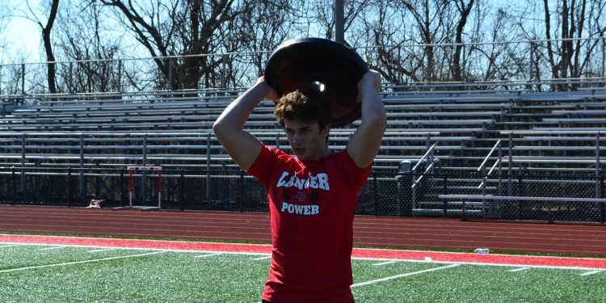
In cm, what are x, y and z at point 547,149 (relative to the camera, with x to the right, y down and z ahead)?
(514, -5, 1917)

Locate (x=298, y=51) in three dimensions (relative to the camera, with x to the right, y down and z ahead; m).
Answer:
(-0.02, -0.41, 3.73)

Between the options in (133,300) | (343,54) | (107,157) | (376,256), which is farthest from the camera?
(107,157)

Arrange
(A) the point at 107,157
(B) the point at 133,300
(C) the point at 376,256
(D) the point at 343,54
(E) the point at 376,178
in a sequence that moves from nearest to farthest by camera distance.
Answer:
(D) the point at 343,54 < (B) the point at 133,300 < (C) the point at 376,256 < (E) the point at 376,178 < (A) the point at 107,157

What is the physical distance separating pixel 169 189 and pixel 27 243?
7153 mm

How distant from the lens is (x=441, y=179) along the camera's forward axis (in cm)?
1823

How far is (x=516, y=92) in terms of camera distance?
23.2 metres

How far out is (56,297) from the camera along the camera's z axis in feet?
26.6

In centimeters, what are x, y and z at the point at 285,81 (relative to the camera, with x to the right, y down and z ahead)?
(-8, -31, 396)

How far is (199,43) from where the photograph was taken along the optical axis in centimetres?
3139

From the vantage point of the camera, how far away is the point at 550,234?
14.8m

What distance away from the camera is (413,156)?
66.6 feet

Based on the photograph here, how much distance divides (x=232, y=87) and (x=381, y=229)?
38.5ft

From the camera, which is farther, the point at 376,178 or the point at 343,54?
the point at 376,178

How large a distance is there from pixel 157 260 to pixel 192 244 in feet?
7.86

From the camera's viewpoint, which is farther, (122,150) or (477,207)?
(122,150)

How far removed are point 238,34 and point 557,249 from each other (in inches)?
765

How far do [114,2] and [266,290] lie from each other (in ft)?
105

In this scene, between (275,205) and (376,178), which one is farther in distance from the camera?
(376,178)

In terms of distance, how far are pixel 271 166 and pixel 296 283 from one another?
1.73 feet

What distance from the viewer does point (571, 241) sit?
46.3ft

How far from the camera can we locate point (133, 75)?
26.7 m

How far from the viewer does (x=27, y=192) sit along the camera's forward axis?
2244cm
